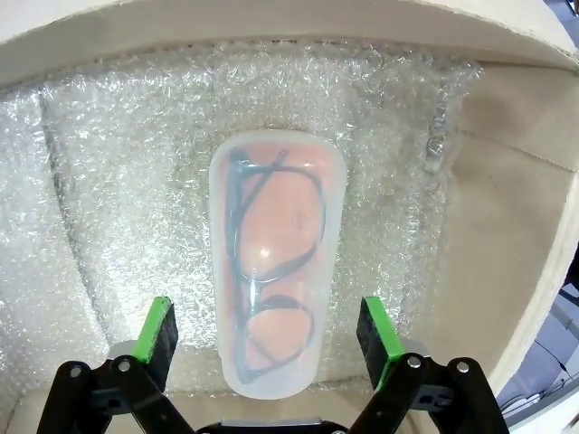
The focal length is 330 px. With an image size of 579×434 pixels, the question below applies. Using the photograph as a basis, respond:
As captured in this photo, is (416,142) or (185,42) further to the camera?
(416,142)

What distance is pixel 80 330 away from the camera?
0.19m

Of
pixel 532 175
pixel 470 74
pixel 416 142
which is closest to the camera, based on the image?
pixel 532 175

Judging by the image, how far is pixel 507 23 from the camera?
0.06 metres

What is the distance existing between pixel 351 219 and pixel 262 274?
0.182ft

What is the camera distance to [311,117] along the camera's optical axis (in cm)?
14.6

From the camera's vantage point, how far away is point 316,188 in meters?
0.15

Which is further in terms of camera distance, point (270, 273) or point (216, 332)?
point (216, 332)

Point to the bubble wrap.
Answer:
[118,181]

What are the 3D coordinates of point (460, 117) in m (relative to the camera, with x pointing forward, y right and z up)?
(0.145, 0.087, 0.054)

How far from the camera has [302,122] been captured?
0.15 metres

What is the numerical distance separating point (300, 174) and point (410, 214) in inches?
2.78

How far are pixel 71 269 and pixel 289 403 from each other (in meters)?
0.18

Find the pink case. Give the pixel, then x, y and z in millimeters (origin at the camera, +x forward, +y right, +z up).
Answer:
(276, 262), at (163, -7, -19)

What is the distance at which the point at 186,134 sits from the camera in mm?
146

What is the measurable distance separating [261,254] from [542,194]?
13.0 cm

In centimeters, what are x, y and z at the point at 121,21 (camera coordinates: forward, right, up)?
(6.5, -4.3, 5.2)

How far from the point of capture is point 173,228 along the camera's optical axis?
16.7 centimetres

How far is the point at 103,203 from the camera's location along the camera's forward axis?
0.508 feet
